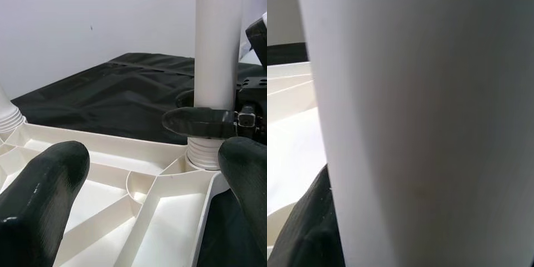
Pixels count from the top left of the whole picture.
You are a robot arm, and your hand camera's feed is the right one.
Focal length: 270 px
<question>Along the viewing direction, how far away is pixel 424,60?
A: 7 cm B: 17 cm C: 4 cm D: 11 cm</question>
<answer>C: 4 cm</answer>
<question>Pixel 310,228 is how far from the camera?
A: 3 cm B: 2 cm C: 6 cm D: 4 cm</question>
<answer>C: 6 cm</answer>
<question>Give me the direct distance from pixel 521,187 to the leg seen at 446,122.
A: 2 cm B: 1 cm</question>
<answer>A: 2 cm</answer>
